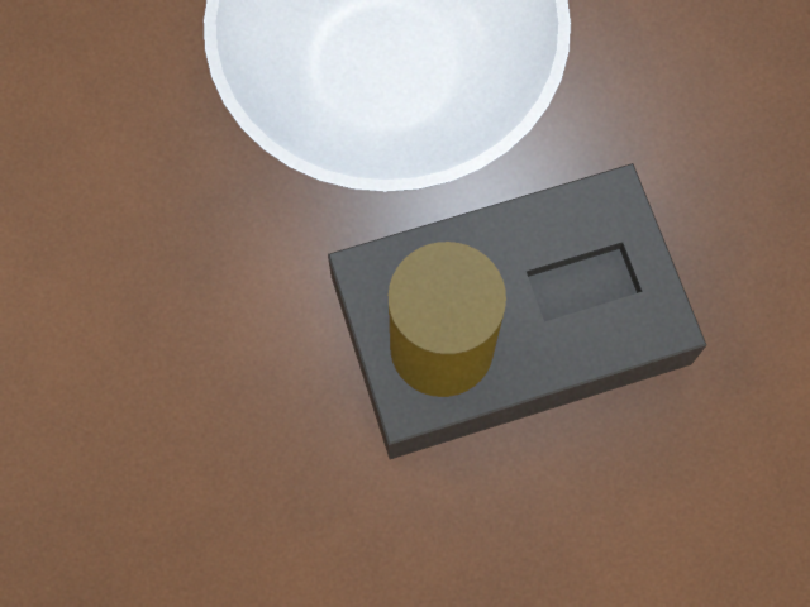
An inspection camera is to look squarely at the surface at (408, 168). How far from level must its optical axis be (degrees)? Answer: around 42 degrees
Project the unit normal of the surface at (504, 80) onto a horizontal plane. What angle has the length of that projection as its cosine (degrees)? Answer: around 46 degrees
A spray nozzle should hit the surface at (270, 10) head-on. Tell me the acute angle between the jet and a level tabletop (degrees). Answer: around 41 degrees
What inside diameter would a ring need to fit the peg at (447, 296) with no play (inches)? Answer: around 1 inch
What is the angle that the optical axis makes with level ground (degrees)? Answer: around 72 degrees
